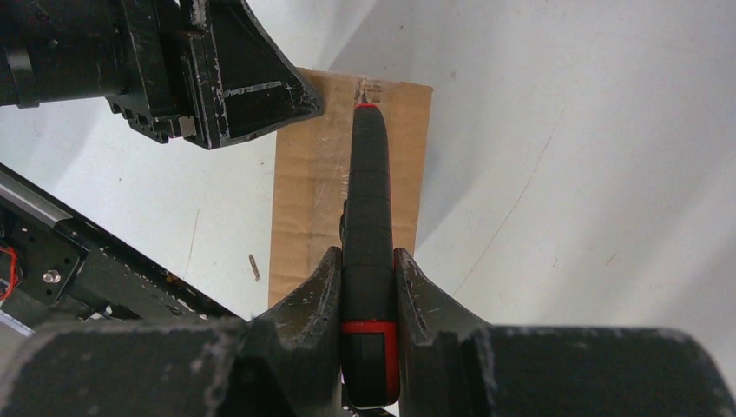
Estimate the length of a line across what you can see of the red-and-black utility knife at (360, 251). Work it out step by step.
Physical span ≈ 1.6 cm
Edges: (343, 252), (392, 251)
Apparent span = √((392 - 343)² + (252 - 251)²) = 49 px
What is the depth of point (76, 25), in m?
0.142
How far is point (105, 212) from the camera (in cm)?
37.3
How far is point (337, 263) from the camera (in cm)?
12.6
